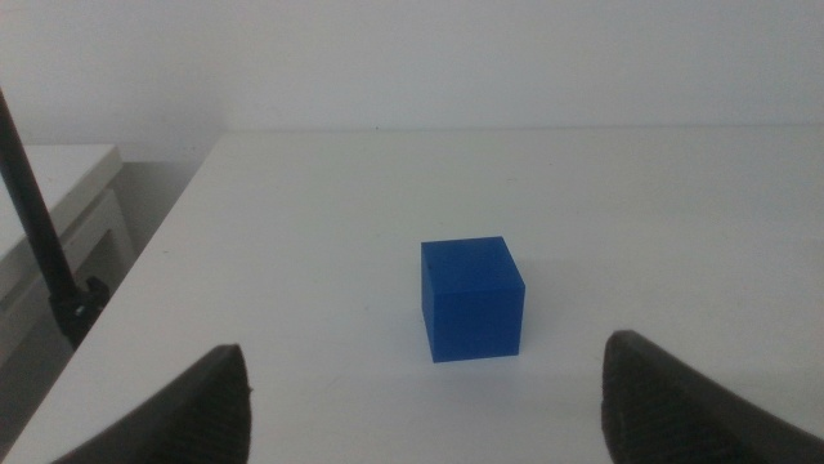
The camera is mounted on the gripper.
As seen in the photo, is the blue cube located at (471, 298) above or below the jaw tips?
above
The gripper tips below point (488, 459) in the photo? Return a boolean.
false
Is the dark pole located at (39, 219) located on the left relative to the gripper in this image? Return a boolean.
true
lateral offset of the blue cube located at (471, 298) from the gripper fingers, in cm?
2.8 cm to the right
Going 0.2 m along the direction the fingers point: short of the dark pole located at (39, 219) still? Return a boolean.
true
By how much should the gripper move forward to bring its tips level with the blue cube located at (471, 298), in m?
roughly 0.176 m
